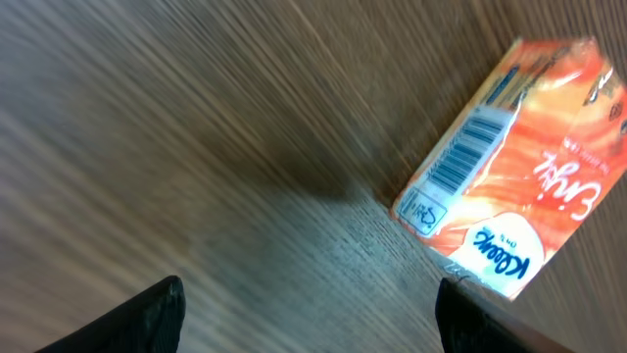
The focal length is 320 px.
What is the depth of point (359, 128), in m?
0.104
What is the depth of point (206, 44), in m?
0.085
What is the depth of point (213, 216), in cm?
10.2
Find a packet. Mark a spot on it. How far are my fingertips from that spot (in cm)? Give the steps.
Where the fingertips would meet: pixel (309, 292), depth ≈ 9.5 cm
Packet: pixel (516, 175), depth ≈ 9.3 cm
Forward = object depth - fingertip depth = 9.3 - 9.5 = -0.2 cm
Right of the fingertips ≈ 6.1 cm
Down from the fingertips ≈ -3.5 cm
Straight-line distance = √(forward² + right² + down²) = √((-0.2)² + 6.1² + (-3.5)²) = 7.0 cm
